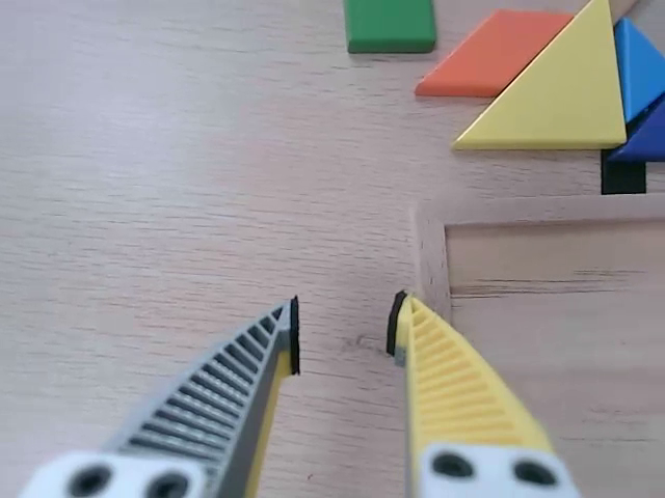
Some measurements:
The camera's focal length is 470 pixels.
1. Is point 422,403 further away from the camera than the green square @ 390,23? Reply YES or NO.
NO
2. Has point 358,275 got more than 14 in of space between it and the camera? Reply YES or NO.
NO
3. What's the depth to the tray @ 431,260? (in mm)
176 mm
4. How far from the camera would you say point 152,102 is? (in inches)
7.1 in
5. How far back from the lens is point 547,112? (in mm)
181 mm
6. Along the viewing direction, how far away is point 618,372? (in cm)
17.2 cm
